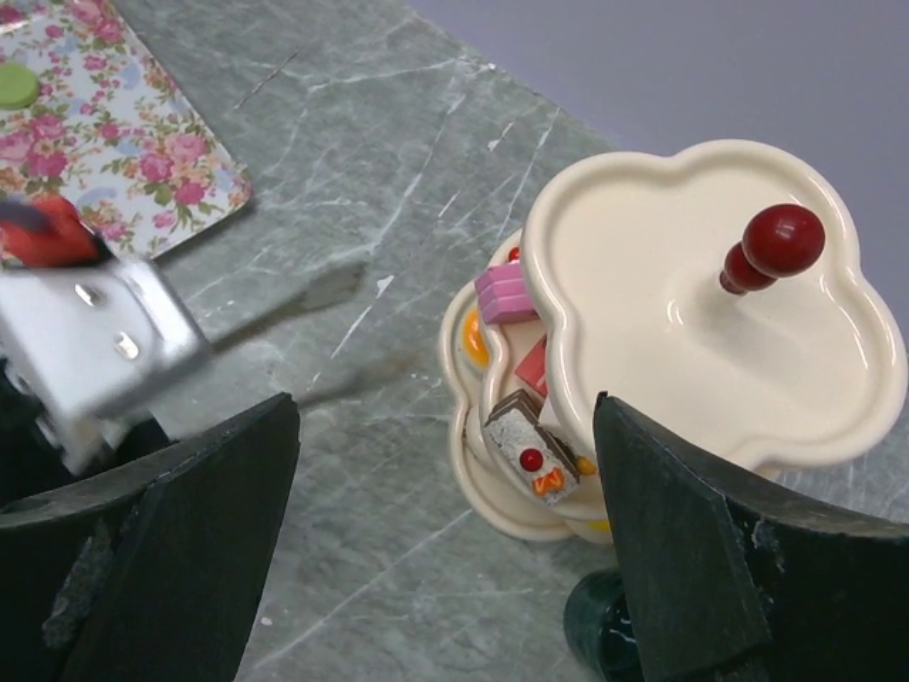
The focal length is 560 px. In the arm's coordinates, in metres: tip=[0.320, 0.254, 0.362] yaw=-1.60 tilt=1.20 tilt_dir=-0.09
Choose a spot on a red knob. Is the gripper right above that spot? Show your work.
Red knob: pixel (774, 242)
Going straight down, the gripper lands at: (395, 485)
Error right in the picture ≈ 0.133 m
Error up in the picture ≈ 0.076 m
Picture right, in the arm's axes = (cos(yaw), sin(yaw)) = (cos(-1.60), sin(-1.60)) = (-0.029, -1.000)
Picture up, in the arm's axes = (-sin(yaw), cos(yaw)) = (1.000, -0.029)
Move = error right * picture right + error up * picture up = 0.133 * (-0.029, -1.000) + 0.076 * (1.000, -0.029) = (0.072, -0.135) m
Goal = tip + move = (0.320, 0.254) + (0.072, -0.135) = (0.392, 0.119) m
Length of the move = sqrt(0.072^2 + (-0.135)^2) = 0.153 m
Lined up (within 0.02 m)? 0.153 >= 0.02, so no
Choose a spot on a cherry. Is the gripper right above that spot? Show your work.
Cherry: pixel (531, 462)
Going straight down, the gripper lands at: (395, 485)
Error right in the picture ≈ 0.072 m
Error up in the picture ≈ 0.004 m
Picture right, in the arm's axes = (cos(yaw), sin(yaw)) = (cos(-1.60), sin(-1.60)) = (-0.029, -1.000)
Picture up, in the arm's axes = (-sin(yaw), cos(yaw)) = (1.000, -0.029)
Move = error right * picture right + error up * picture up = 0.072 * (-0.029, -1.000) + 0.004 * (1.000, -0.029) = (0.002, -0.072) m
Goal = tip + move = (0.320, 0.254) + (0.002, -0.072) = (0.322, 0.182) m
Length of the move = sqrt(0.002^2 + (-0.072)^2) = 0.072 m
Lined up (within 0.02 m)? 0.072 >= 0.02, so no
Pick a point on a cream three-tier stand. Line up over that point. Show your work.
Cream three-tier stand: pixel (668, 270)
Going straight down, the gripper lands at: (395, 485)
Error right in the picture ≈ 0.129 m
Error up in the picture ≈ 0.097 m
Picture right, in the arm's axes = (cos(yaw), sin(yaw)) = (cos(-1.60), sin(-1.60)) = (-0.029, -1.000)
Picture up, in the arm's axes = (-sin(yaw), cos(yaw)) = (1.000, -0.029)
Move = error right * picture right + error up * picture up = 0.129 * (-0.029, -1.000) + 0.097 * (1.000, -0.029) = (0.093, -0.132) m
Goal = tip + move = (0.320, 0.254) + (0.093, -0.132) = (0.413, 0.122) m
Length of the move = sqrt(0.093^2 + (-0.132)^2) = 0.161 m
Lined up before the move (within 0.02 m)? 0.161 >= 0.02, so no
